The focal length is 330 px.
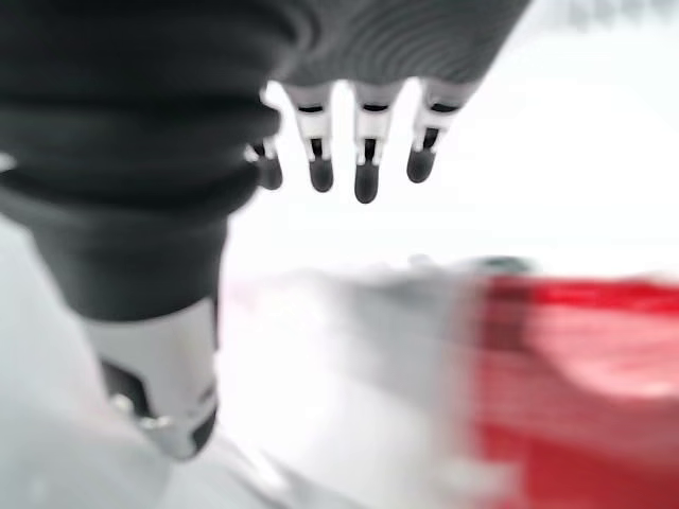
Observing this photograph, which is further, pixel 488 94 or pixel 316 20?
pixel 488 94

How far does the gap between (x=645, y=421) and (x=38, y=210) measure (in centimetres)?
27.8

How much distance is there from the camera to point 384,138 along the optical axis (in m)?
0.157

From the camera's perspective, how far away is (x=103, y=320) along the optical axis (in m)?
0.062

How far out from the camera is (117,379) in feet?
0.237

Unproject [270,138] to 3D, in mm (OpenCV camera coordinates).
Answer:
(-10, -24, 61)

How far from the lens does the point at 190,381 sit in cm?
7.6

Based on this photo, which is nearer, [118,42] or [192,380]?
[118,42]

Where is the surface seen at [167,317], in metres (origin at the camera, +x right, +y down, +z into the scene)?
(-0.030, 0.009, 0.064)

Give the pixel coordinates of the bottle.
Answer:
(446, 391)

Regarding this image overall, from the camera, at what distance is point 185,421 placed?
3.22 inches

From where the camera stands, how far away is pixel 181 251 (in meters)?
0.058

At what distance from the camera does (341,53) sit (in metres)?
0.073

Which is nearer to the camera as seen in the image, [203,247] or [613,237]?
[203,247]

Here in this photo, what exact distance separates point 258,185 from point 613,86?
11.65 inches

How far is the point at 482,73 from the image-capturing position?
0.086 metres

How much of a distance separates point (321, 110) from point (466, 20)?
0.066 m

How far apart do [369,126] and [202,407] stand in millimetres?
124
